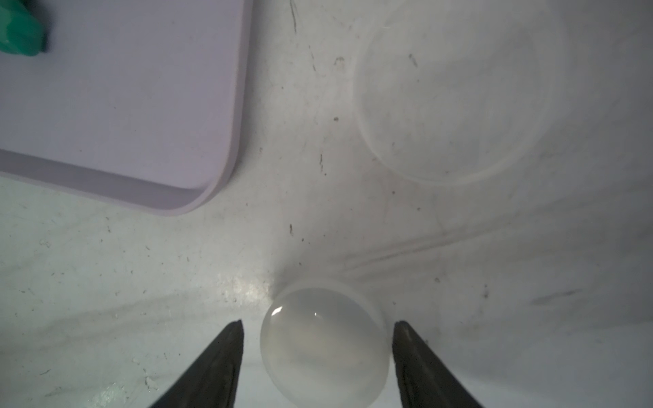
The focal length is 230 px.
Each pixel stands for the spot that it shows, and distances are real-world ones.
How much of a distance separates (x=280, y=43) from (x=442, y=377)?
0.414ft

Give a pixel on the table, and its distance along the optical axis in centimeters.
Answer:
(105, 264), 13.2 centimeters

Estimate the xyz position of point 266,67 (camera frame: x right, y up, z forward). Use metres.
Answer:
(-0.022, 0.055, 0.099)

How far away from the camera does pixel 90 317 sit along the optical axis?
0.460 ft

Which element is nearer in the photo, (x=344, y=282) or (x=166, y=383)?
(x=344, y=282)

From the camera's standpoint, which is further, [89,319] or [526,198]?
[89,319]

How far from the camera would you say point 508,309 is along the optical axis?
0.091m

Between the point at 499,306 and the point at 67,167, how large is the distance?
219mm

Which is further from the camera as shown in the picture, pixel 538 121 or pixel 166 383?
pixel 166 383

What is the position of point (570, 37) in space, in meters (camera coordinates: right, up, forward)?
(0.086, 0.052, 0.077)

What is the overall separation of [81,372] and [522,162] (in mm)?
266

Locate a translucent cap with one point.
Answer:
(325, 347)

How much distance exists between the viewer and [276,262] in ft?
0.361

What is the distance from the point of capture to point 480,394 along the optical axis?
0.097 m

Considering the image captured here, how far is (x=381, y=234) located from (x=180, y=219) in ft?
0.331

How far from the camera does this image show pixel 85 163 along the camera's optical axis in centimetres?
12.3

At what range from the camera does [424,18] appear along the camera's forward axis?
8.5cm

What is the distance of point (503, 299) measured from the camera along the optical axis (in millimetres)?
91

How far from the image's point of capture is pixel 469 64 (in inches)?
3.31
